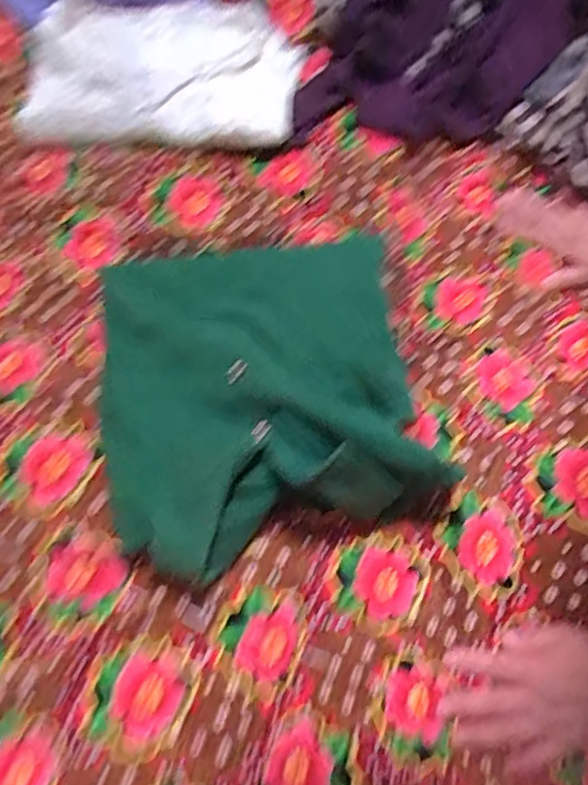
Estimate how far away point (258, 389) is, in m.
0.47
